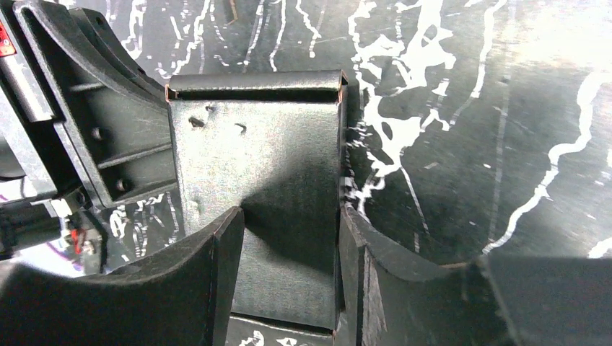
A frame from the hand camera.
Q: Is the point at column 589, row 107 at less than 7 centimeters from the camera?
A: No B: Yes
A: A
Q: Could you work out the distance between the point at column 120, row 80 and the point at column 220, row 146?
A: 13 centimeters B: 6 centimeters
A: B
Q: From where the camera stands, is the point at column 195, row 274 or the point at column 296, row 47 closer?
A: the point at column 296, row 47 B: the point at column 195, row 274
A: B
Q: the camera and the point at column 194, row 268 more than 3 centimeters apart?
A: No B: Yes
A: B
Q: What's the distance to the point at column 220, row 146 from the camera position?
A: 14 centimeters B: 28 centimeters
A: A
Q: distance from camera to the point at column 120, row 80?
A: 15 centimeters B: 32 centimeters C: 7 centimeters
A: A
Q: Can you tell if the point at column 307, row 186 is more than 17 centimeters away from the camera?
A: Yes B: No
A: B
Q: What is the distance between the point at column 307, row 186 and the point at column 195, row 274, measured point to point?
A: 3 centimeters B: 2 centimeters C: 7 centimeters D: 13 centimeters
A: C
